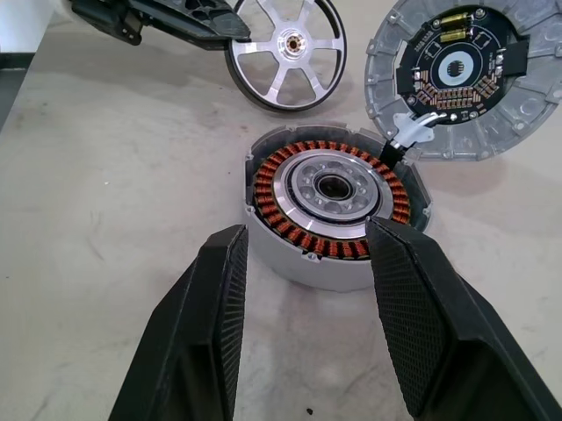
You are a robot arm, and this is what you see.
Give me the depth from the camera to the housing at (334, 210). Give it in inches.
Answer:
~6.5 in
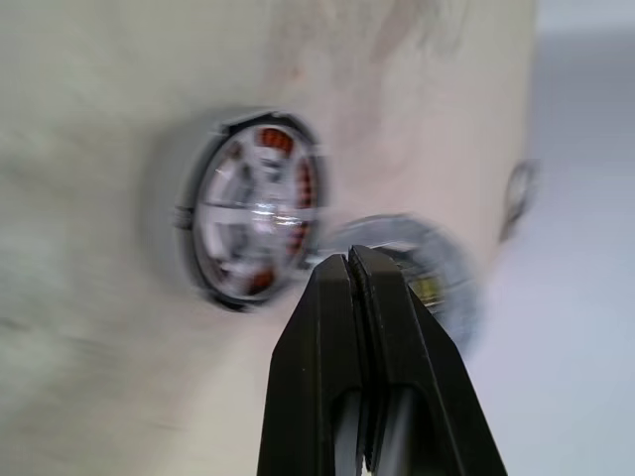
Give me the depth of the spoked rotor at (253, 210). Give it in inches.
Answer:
~7.1 in
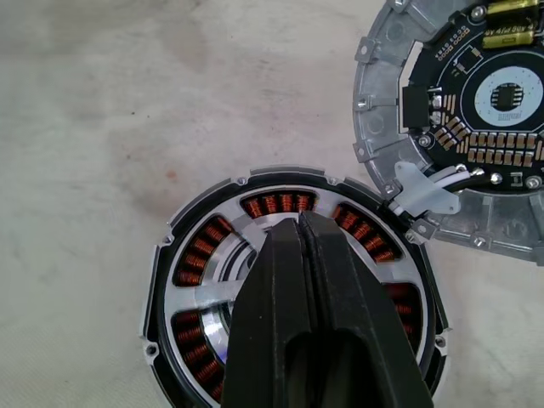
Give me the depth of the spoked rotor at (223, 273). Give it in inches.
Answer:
~4.6 in
